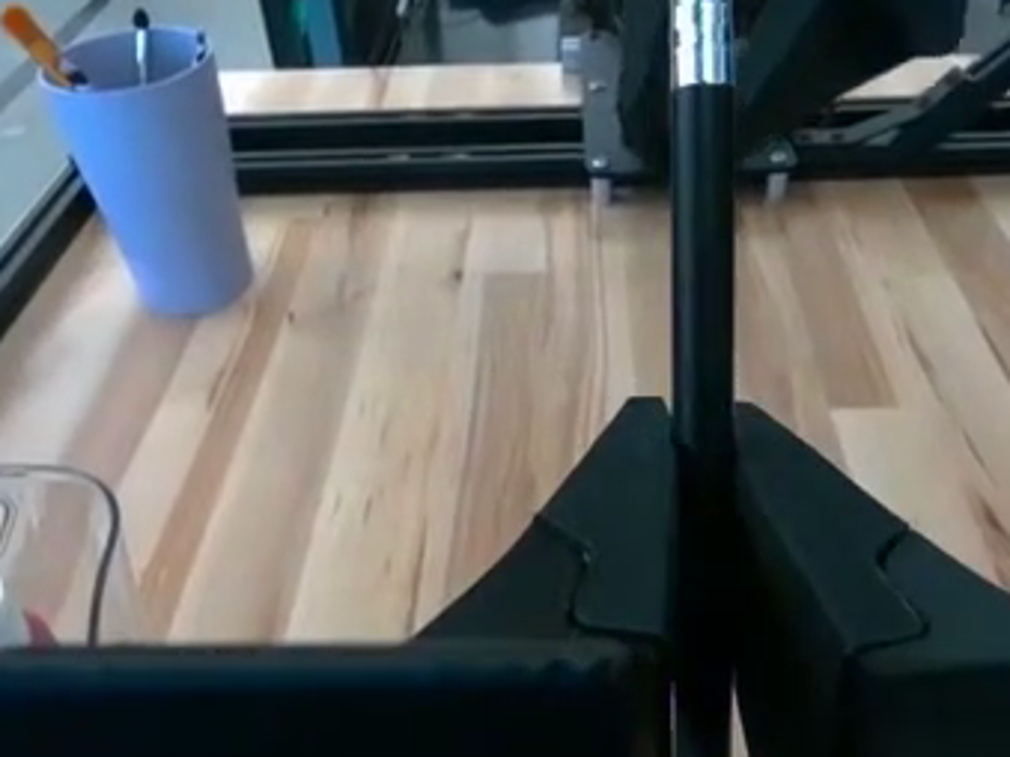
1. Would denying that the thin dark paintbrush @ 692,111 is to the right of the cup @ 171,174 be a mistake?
Yes.
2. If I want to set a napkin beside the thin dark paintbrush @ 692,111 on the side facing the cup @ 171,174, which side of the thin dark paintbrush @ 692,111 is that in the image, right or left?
Left.
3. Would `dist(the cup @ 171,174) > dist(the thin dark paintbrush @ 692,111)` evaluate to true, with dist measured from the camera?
Yes.
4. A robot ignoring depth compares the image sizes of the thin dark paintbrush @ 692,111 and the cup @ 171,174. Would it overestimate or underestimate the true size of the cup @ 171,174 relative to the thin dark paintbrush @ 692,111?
Underestimate.
